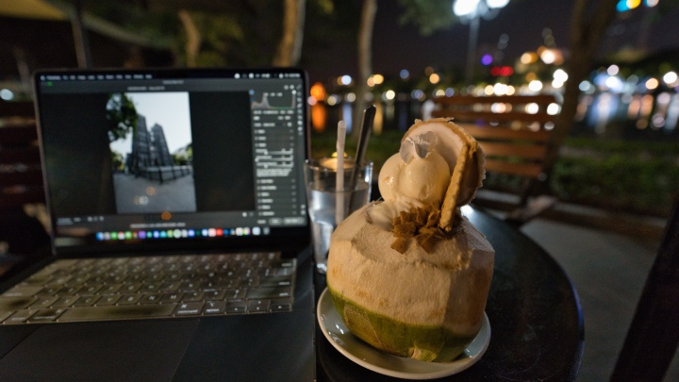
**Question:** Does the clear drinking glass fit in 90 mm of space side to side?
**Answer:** yes

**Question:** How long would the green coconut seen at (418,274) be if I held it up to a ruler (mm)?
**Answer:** 164 mm

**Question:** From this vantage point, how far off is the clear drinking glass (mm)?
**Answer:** 459 mm

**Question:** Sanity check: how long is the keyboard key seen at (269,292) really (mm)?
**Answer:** 45 mm

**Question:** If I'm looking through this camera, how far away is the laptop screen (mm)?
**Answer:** 509 mm

